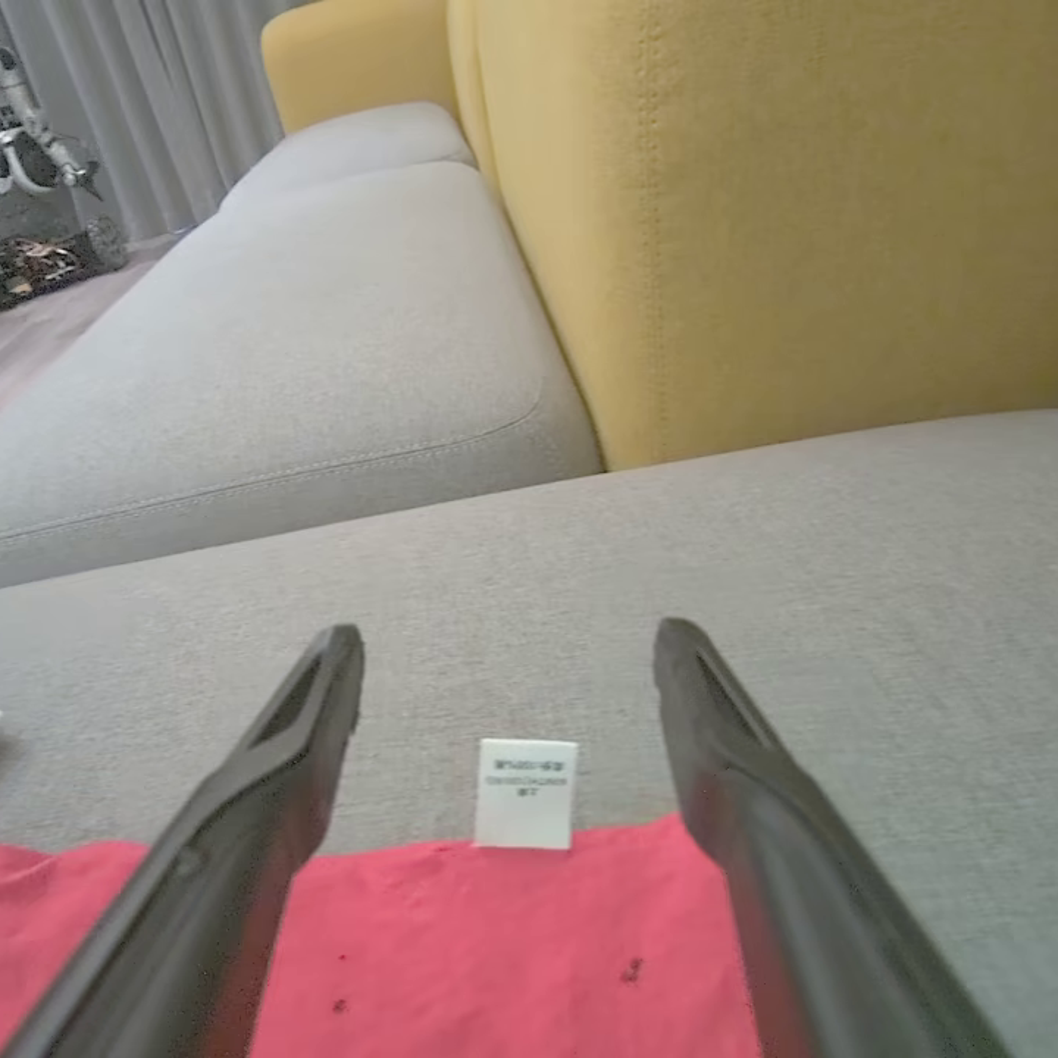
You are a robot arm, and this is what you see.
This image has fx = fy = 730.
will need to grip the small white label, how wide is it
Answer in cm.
Probably around 2.8 centimetres.

